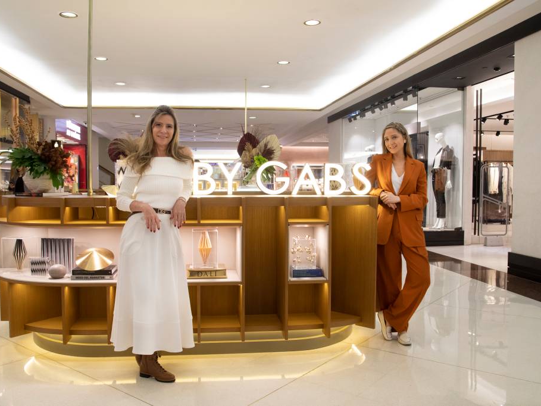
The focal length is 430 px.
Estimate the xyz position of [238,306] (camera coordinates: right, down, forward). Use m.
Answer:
(-0.25, 0.82, 3.41)

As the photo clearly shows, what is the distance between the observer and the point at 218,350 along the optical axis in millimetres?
3157

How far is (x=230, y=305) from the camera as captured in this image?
3.48 metres

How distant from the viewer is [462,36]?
6.02 metres

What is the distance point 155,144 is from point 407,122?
7.90 meters

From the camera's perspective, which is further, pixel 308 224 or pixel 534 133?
pixel 534 133

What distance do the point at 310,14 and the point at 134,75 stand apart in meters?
4.48

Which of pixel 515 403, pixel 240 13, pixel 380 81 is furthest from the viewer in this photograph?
pixel 380 81

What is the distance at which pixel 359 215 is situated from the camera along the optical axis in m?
3.47

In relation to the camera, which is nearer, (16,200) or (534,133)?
(16,200)

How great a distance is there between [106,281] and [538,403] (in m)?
2.77

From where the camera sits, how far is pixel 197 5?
211 inches

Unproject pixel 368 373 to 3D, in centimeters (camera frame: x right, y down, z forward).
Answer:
(64, 112, 287)

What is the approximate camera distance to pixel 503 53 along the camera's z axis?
6.56 metres

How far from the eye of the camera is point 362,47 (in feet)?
23.4

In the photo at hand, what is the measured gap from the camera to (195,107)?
11.3 metres

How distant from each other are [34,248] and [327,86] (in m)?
7.86

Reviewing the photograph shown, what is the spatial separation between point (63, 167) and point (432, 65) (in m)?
6.64

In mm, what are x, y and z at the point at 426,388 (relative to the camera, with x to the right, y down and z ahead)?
(946, 1126, 2655)

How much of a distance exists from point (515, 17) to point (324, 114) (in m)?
6.73

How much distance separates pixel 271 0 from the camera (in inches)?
205

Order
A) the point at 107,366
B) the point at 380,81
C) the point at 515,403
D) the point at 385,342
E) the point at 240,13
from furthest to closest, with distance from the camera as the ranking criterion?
1. the point at 380,81
2. the point at 240,13
3. the point at 385,342
4. the point at 107,366
5. the point at 515,403

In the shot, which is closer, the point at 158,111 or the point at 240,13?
the point at 158,111
